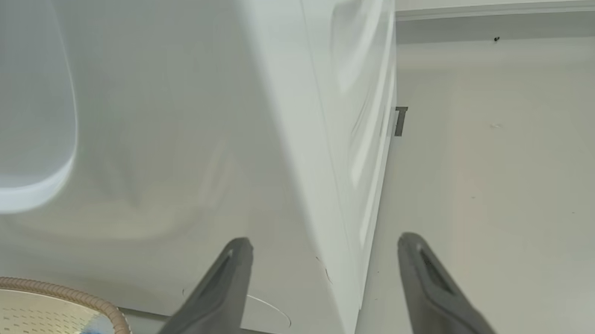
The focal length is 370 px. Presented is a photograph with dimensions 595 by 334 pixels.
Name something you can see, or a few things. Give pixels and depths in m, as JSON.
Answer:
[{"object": "floor", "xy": [558, 229], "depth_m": 0.449}, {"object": "washing machine", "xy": [185, 81], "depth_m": 0.172}]

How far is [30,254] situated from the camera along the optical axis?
1.289 feet

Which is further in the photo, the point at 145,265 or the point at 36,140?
the point at 145,265

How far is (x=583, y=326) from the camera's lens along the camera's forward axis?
0.35 metres

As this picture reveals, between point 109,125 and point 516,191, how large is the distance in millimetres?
517

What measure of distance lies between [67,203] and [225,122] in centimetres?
17.7

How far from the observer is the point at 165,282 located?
35.9 centimetres

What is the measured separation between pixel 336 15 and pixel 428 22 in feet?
2.52

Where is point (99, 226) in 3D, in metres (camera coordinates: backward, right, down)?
(-0.297, -0.156, 0.047)

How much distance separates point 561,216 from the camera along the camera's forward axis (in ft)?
1.52

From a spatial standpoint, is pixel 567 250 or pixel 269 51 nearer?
pixel 269 51

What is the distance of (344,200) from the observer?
30.1 cm

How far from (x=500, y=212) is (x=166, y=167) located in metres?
0.45

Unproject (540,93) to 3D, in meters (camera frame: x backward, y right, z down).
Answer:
(-0.655, 0.438, -0.134)

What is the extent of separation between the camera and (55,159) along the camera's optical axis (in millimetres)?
278

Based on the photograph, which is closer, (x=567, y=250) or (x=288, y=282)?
(x=288, y=282)

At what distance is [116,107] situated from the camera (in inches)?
7.68

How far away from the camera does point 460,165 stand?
0.57 meters
